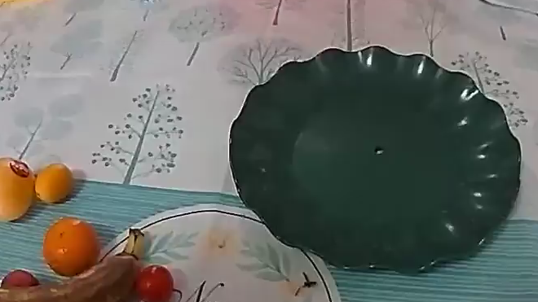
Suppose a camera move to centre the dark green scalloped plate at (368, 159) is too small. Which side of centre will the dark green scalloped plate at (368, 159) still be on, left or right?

right

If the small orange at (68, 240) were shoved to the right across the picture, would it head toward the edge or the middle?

the middle

